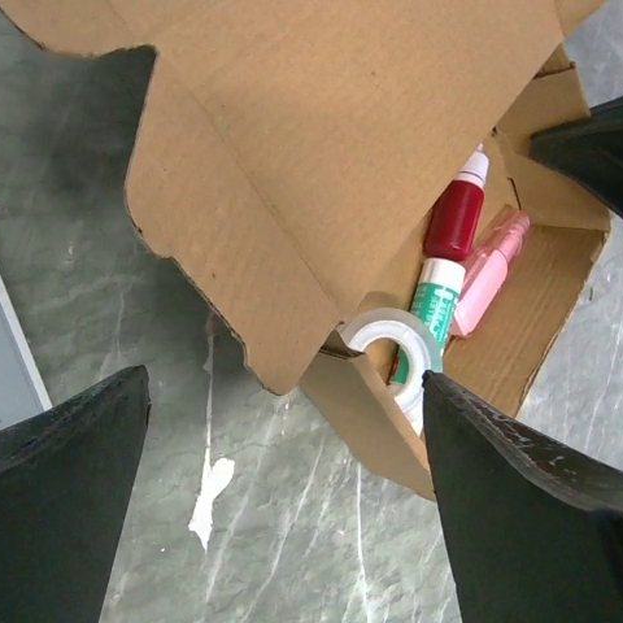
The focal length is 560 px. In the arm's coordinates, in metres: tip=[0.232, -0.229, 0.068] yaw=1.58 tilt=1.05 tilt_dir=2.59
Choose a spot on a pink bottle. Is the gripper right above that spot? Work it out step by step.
Pink bottle: pixel (501, 243)
Spot straight below the gripper: (280, 379)
Gap right in the image ~ 0.177 m
Gap up in the image ~ 0.048 m
Image right, in the arm's axes = (cos(yaw), sin(yaw)) = (cos(1.58), sin(1.58)) = (-0.009, 1.000)
Image up, in the arm's axes = (-sin(yaw), cos(yaw)) = (-1.000, -0.009)
Move = gap right * image right + gap up * image up = 0.177 * (-0.009, 1.000) + 0.048 * (-1.000, -0.009) = (-0.050, 0.177) m
Goal = tip + move = (0.232, -0.229) + (-0.050, 0.177) = (0.182, -0.052) m
Distance to move = sqrt((-0.050)**2 + 0.177**2) = 0.184 m
Lined up (within 0.02 m)? 0.184 >= 0.02, so no
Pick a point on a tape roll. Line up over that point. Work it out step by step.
Tape roll: pixel (387, 323)
Spot straight below the gripper: (280, 379)
Gap right in the image ~ 0.087 m
Gap up in the image ~ 0.010 m
Image right, in the arm's axes = (cos(yaw), sin(yaw)) = (cos(1.58), sin(1.58)) = (-0.009, 1.000)
Image up, in the arm's axes = (-sin(yaw), cos(yaw)) = (-1.000, -0.009)
Move = gap right * image right + gap up * image up = 0.087 * (-0.009, 1.000) + 0.010 * (-1.000, -0.009) = (-0.011, 0.087) m
Goal = tip + move = (0.232, -0.229) + (-0.011, 0.087) = (0.221, -0.142) m
Distance to move = sqrt((-0.011)**2 + 0.087**2) = 0.088 m
Already lined up (within 0.02 m)? 0.088 >= 0.02, so no
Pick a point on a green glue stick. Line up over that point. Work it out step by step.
Green glue stick: pixel (436, 295)
Spot straight below the gripper: (280, 379)
Gap right in the image ~ 0.117 m
Gap up in the image ~ 0.022 m
Image right, in the arm's axes = (cos(yaw), sin(yaw)) = (cos(1.58), sin(1.58)) = (-0.009, 1.000)
Image up, in the arm's axes = (-sin(yaw), cos(yaw)) = (-1.000, -0.009)
Move = gap right * image right + gap up * image up = 0.117 * (-0.009, 1.000) + 0.022 * (-1.000, -0.009) = (-0.023, 0.117) m
Goal = tip + move = (0.232, -0.229) + (-0.023, 0.117) = (0.209, -0.112) m
Distance to move = sqrt((-0.023)**2 + 0.117**2) = 0.119 m
Already lined up (within 0.02 m)? 0.119 >= 0.02, so no
